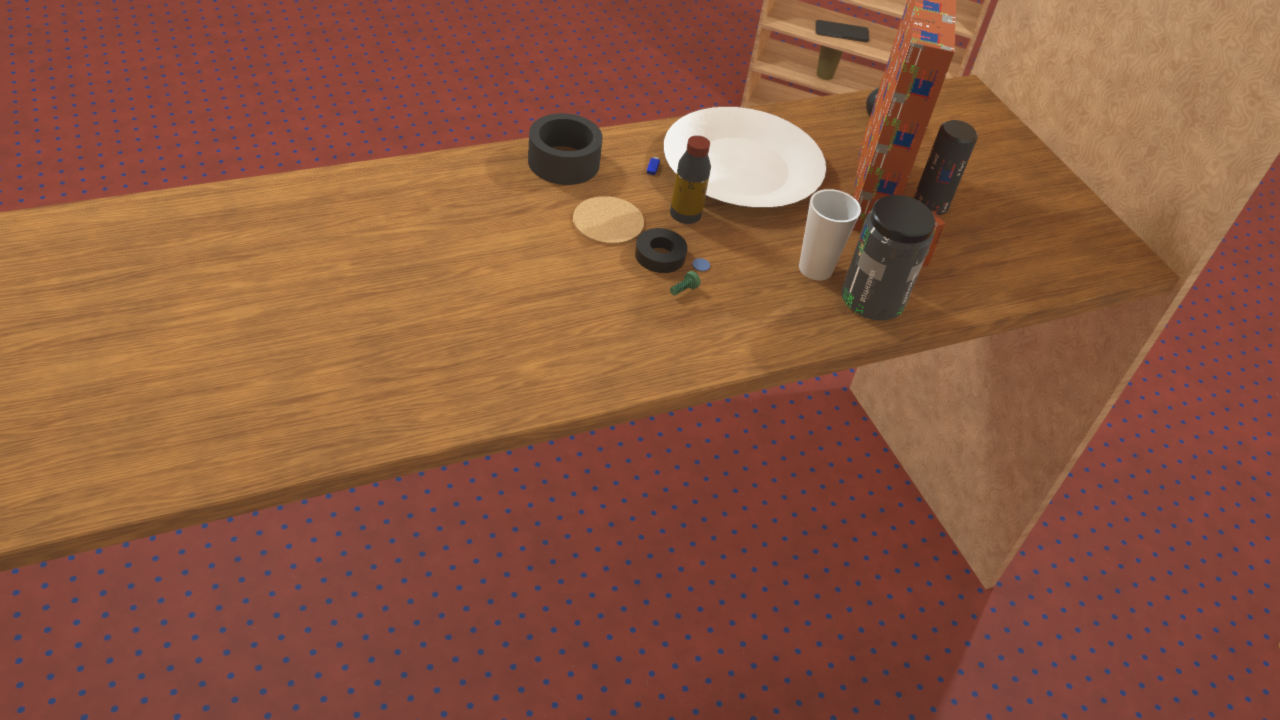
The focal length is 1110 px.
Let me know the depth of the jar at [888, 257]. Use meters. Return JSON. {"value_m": 1.35}
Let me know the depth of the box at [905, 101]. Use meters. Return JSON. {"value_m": 1.40}
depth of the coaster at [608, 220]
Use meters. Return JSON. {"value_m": 1.50}
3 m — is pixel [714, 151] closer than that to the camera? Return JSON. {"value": true}
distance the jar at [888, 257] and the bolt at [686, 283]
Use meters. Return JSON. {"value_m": 0.25}
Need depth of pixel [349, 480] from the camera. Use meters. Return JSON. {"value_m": 1.19}
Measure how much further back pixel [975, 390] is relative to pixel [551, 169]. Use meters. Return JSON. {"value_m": 0.53}
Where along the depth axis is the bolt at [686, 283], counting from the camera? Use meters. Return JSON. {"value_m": 1.42}
